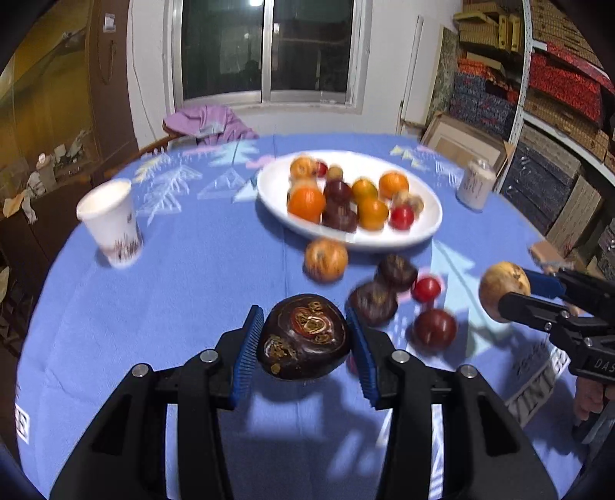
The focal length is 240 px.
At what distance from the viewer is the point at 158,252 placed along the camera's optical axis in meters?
0.241

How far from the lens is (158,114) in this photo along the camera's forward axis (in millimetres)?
975

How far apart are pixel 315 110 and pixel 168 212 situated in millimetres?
1235

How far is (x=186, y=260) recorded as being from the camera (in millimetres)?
236

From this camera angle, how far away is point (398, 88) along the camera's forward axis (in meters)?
1.163

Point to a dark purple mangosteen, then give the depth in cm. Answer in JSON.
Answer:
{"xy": [304, 336], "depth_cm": 9.9}

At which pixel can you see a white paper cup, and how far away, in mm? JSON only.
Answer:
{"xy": [111, 223], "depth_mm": 181}

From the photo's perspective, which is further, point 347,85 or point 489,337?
point 347,85

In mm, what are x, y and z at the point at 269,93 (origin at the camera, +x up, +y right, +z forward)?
(960, -206, 1175)

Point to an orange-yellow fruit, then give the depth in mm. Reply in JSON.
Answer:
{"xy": [326, 259], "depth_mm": 208}

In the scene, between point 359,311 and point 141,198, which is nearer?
point 359,311

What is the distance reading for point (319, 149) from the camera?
1.603 feet

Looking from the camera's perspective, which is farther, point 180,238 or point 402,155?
point 402,155

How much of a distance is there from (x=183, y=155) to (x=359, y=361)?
546 millimetres

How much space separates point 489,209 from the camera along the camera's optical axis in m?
0.377

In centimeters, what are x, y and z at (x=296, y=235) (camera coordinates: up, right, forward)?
(2.1, -0.8, 27.4)

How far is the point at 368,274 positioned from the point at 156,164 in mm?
498

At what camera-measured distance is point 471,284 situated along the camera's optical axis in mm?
229

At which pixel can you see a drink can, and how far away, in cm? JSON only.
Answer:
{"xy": [476, 184], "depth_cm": 33.3}

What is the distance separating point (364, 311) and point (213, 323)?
12.6 cm

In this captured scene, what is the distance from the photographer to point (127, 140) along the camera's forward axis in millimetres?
906

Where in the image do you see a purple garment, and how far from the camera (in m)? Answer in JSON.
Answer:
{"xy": [211, 125], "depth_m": 0.885}

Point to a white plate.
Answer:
[427,227]
